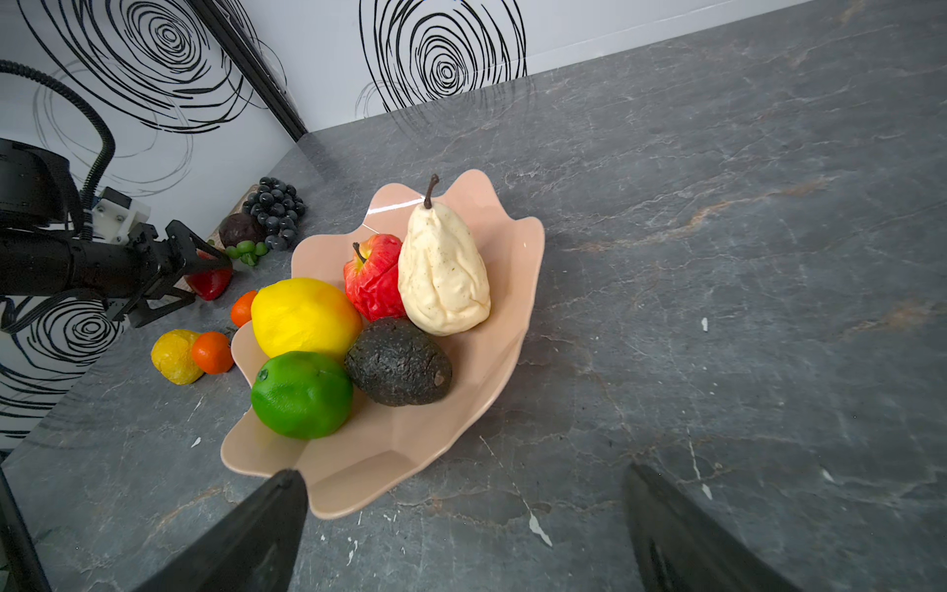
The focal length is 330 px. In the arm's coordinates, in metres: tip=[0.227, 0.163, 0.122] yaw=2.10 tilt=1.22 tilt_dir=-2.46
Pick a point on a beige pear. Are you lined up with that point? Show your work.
Beige pear: pixel (443, 272)
Where the gripper would land if it went straight down: (543, 538)
Offset right in the picture ~ -0.022 m
Offset up in the picture ~ 0.116 m
Picture right, in the arm's axes = (cos(yaw), sin(yaw)) = (cos(2.10), sin(2.10)) = (-0.505, 0.863)
Picture up, in the arm's axes = (-sin(yaw), cos(yaw)) = (-0.863, -0.505)
Move = offset right * picture right + offset up * picture up = -0.022 * (-0.505, 0.863) + 0.116 * (-0.863, -0.505) = (-0.089, -0.078) m
Goal = tip + move = (0.227, 0.163) + (-0.089, -0.078) = (0.138, 0.085) m
Length of the move = sqrt((-0.089)**2 + (-0.078)**2) = 0.118 m
Lined up (within 0.02 m)? 0.118 >= 0.02, so no
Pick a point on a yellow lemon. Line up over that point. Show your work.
Yellow lemon: pixel (305, 317)
Where the gripper would land if it went straight down: (543, 538)
Offset right in the picture ~ -0.135 m
Offset up in the picture ~ 0.122 m
Picture right, in the arm's axes = (cos(yaw), sin(yaw)) = (cos(2.10), sin(2.10)) = (-0.505, 0.863)
Picture up, in the arm's axes = (-sin(yaw), cos(yaw)) = (-0.863, -0.505)
Move = offset right * picture right + offset up * picture up = -0.135 * (-0.505, 0.863) + 0.122 * (-0.863, -0.505) = (-0.037, -0.178) m
Goal = tip + move = (0.227, 0.163) + (-0.037, -0.178) = (0.190, -0.015) m
Length of the move = sqrt((-0.037)**2 + (-0.178)**2) = 0.182 m
Lined up already (within 0.02 m)? 0.182 >= 0.02, so no
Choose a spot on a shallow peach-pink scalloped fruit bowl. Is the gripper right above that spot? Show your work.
Shallow peach-pink scalloped fruit bowl: pixel (400, 457)
Where the gripper would land if it went straight down: (543, 538)
Offset right in the picture ~ -0.068 m
Offset up in the picture ~ 0.035 m
Picture right, in the arm's axes = (cos(yaw), sin(yaw)) = (cos(2.10), sin(2.10)) = (-0.505, 0.863)
Picture up, in the arm's axes = (-sin(yaw), cos(yaw)) = (-0.863, -0.505)
Move = offset right * picture right + offset up * picture up = -0.068 * (-0.505, 0.863) + 0.035 * (-0.863, -0.505) = (0.004, -0.076) m
Goal = tip + move = (0.227, 0.163) + (0.004, -0.076) = (0.231, 0.087) m
Length of the move = sqrt(0.004**2 + (-0.076)**2) = 0.076 m
Lined up (within 0.02 m)? 0.076 >= 0.02, so no
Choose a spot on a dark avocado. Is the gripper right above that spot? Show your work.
Dark avocado: pixel (397, 361)
Where the gripper would land if it went straight down: (543, 538)
Offset right in the picture ~ -0.064 m
Offset up in the picture ~ 0.083 m
Picture right, in the arm's axes = (cos(yaw), sin(yaw)) = (cos(2.10), sin(2.10)) = (-0.505, 0.863)
Picture up, in the arm's axes = (-sin(yaw), cos(yaw)) = (-0.863, -0.505)
Move = offset right * picture right + offset up * picture up = -0.064 * (-0.505, 0.863) + 0.083 * (-0.863, -0.505) = (-0.039, -0.097) m
Goal = tip + move = (0.227, 0.163) + (-0.039, -0.097) = (0.188, 0.066) m
Length of the move = sqrt((-0.039)**2 + (-0.097)**2) = 0.105 m
Lined up (within 0.02 m)? 0.105 >= 0.02, so no
